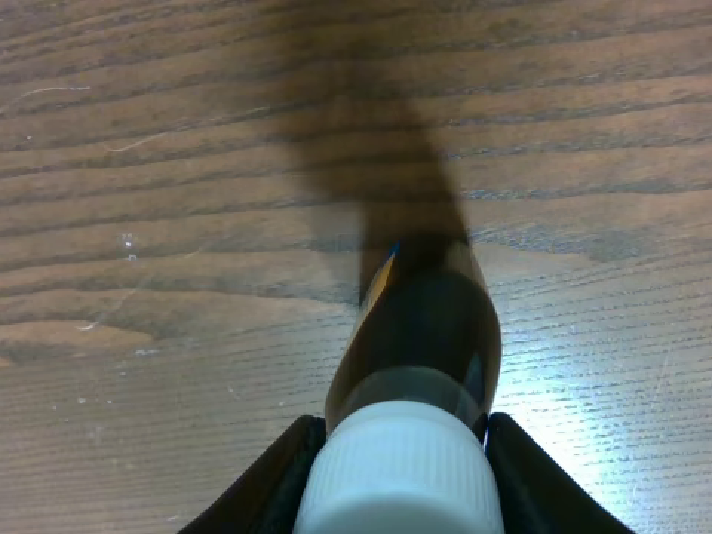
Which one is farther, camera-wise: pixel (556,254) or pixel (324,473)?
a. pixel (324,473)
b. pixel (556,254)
b

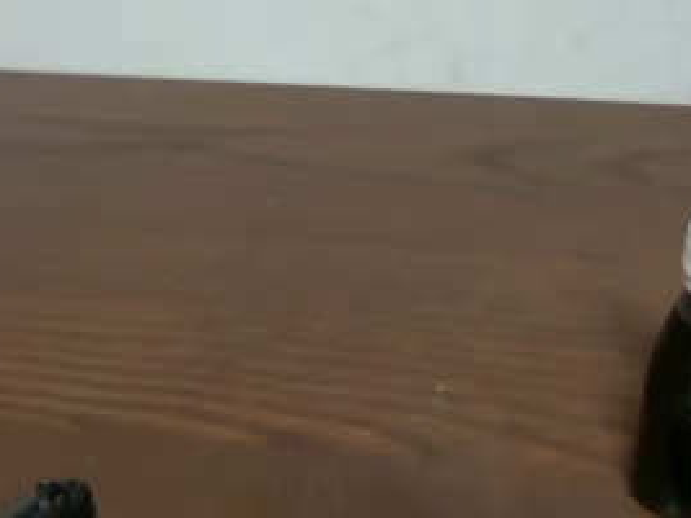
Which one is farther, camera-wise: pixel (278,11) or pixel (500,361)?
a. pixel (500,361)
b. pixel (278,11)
b

